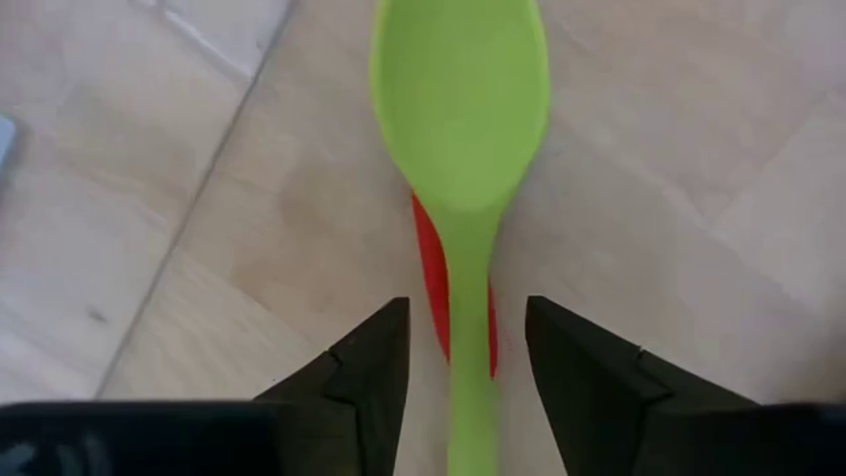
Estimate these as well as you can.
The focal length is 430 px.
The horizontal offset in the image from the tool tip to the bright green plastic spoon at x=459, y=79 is 0.2 cm to the left.
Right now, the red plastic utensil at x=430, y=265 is 1.6 cm from the gripper tips.
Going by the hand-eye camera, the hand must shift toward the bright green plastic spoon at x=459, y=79 up.
